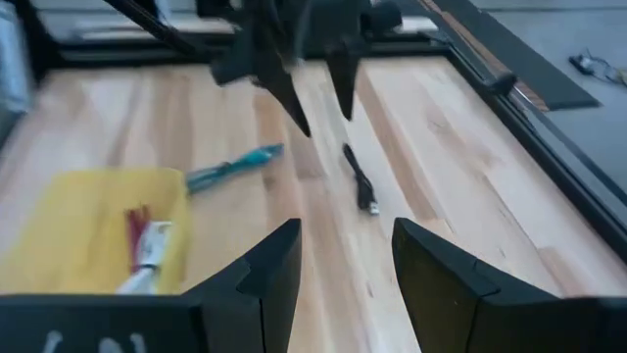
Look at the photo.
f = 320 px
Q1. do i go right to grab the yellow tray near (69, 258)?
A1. Nope

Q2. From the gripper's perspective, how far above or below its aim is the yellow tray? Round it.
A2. 5 inches down

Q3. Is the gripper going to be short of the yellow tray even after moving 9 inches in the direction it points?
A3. Nope

